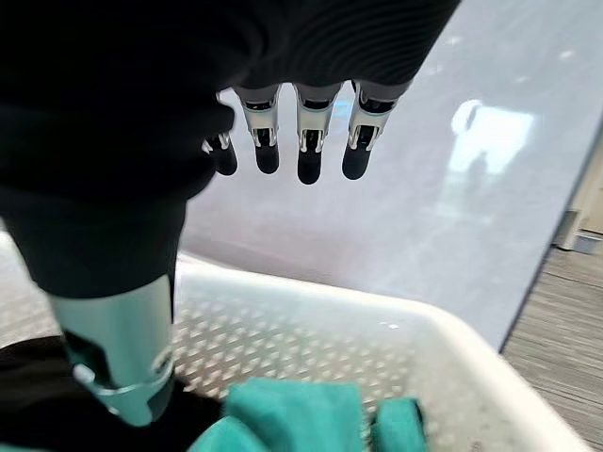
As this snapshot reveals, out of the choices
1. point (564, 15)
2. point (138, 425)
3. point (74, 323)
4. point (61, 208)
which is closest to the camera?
point (61, 208)

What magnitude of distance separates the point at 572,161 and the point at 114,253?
1.839 ft

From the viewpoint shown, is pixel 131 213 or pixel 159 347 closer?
pixel 131 213

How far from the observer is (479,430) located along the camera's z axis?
0.17 meters

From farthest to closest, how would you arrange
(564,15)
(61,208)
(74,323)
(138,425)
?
(564,15) → (138,425) → (74,323) → (61,208)

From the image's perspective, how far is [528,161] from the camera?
419mm

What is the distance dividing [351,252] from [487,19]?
1.212 feet

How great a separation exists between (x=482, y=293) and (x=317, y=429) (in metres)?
0.42

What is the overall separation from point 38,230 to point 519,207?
1.770 ft

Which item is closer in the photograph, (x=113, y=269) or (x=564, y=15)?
(x=113, y=269)

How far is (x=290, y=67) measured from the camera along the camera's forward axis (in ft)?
0.22

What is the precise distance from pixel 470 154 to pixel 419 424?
0.38 meters

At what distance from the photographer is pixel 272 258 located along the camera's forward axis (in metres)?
0.54

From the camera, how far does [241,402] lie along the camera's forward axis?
0.563 feet

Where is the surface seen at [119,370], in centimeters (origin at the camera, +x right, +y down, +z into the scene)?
(-4.9, 3.9, 8.8)

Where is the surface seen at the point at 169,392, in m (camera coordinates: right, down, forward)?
(-0.043, 0.057, 0.111)

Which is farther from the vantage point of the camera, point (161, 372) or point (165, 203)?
point (161, 372)

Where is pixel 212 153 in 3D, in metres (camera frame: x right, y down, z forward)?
(-0.047, -0.055, 0.191)

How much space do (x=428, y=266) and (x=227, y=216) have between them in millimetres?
351

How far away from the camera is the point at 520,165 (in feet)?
1.38

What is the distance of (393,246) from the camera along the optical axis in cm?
48.3

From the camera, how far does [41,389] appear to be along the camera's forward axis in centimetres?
17.2

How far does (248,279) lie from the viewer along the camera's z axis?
0.734 ft
